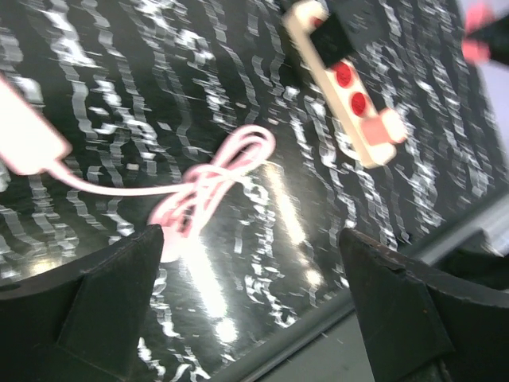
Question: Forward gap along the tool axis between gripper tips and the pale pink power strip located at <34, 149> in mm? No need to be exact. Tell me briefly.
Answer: 129 mm more.

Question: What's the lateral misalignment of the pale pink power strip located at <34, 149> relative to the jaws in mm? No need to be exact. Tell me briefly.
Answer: Close to 200 mm to the left.

